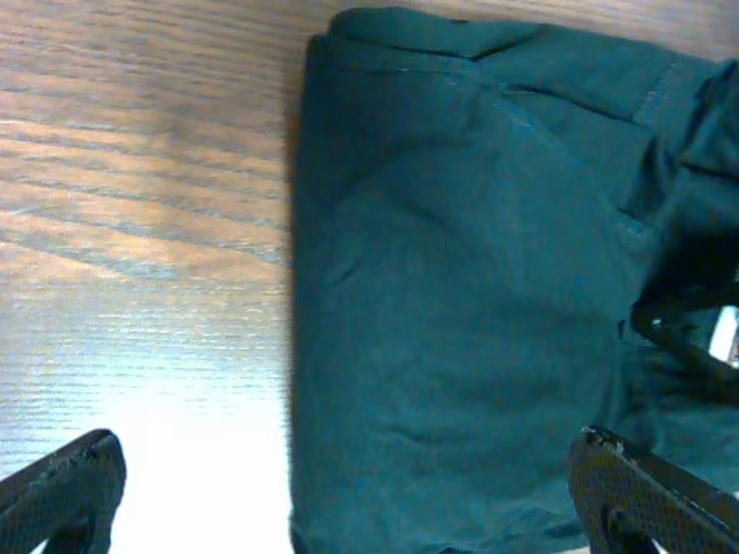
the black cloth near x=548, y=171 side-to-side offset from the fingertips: Right: 11.6 cm
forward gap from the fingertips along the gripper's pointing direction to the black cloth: 21.6 cm
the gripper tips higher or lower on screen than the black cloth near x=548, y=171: Lower
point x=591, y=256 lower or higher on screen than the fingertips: Higher
